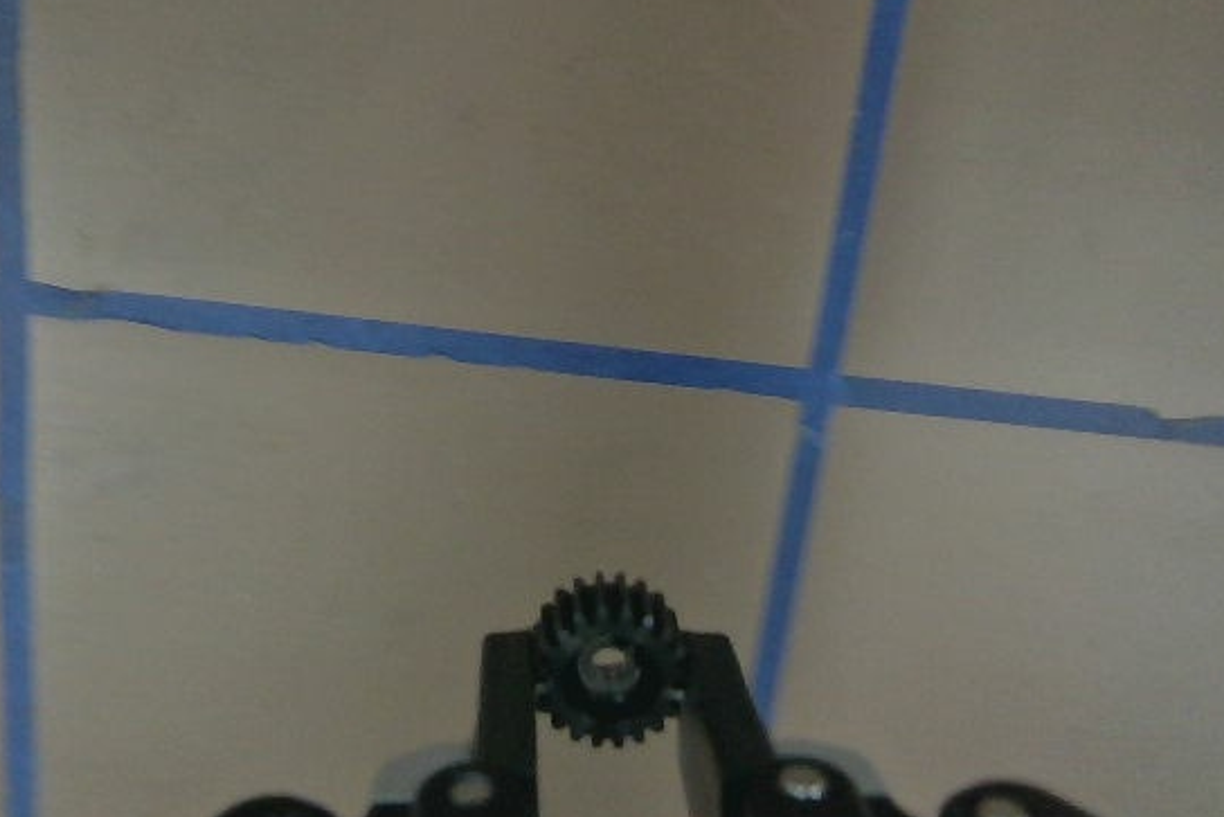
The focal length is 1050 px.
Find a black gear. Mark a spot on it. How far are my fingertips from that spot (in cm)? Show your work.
Where the fingertips would meet: pixel (605, 701), depth ≈ 16.0 cm
Black gear: pixel (606, 638), depth ≈ 15.1 cm
Ahead = object depth - fingertip depth = 15.1 - 16.0 = -0.9 cm
Right of the fingertips ≈ -0.1 cm
Down from the fingertips ≈ -1.2 cm
Total distance = √(ahead² + right² + down²) = √((-0.9)² + (-0.1)² + (-1.2)²) = 1.5 cm
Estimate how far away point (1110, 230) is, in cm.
31.1
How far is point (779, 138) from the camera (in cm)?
29.9
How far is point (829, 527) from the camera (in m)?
0.333
